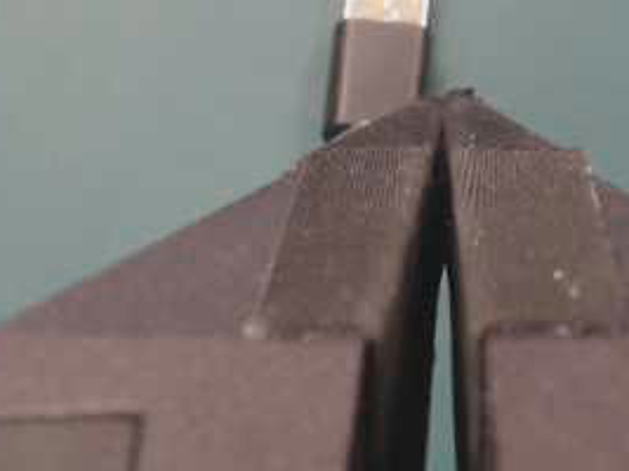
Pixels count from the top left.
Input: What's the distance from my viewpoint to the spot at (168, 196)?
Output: 9.0 inches
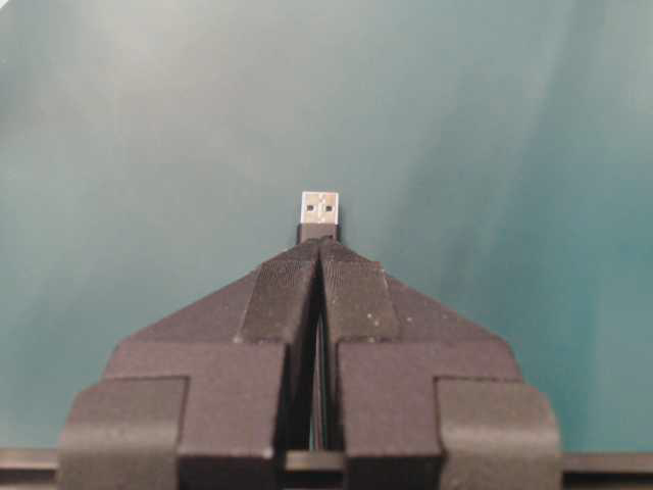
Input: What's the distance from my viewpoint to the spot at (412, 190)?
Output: 8.6 inches
